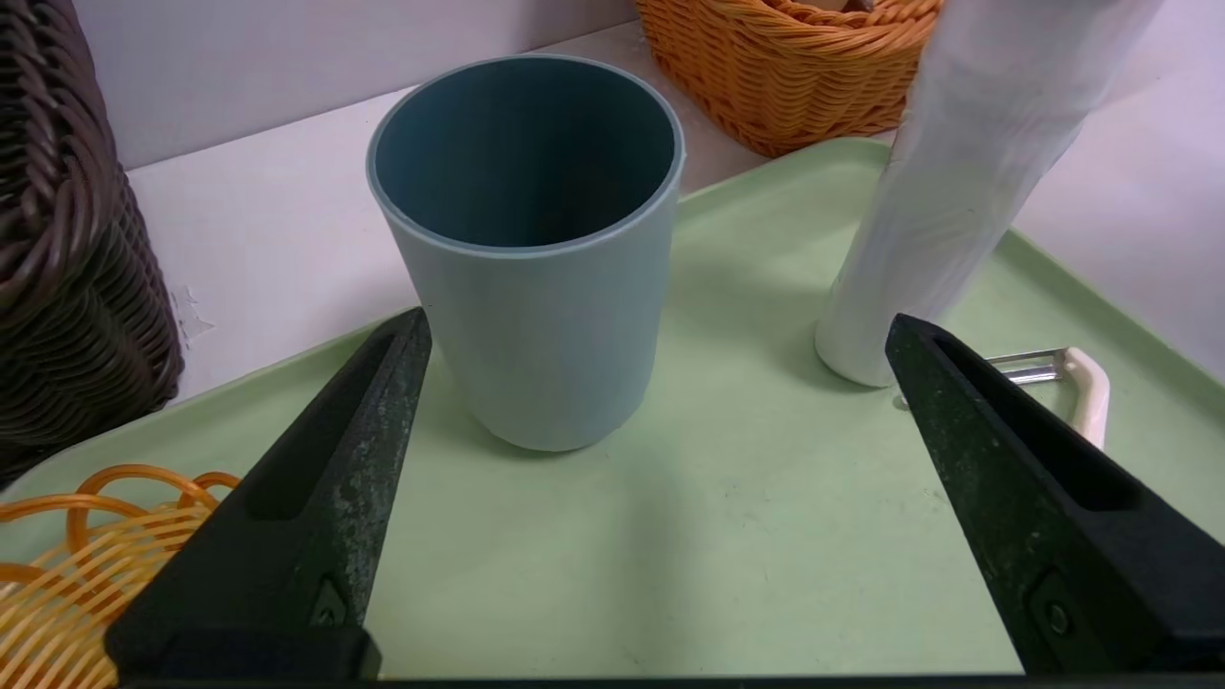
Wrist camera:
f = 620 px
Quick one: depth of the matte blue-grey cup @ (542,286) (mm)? 129 millimeters
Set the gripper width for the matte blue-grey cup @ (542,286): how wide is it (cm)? 6.6 centimeters
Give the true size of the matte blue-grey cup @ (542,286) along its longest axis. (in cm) 11.3 centimeters
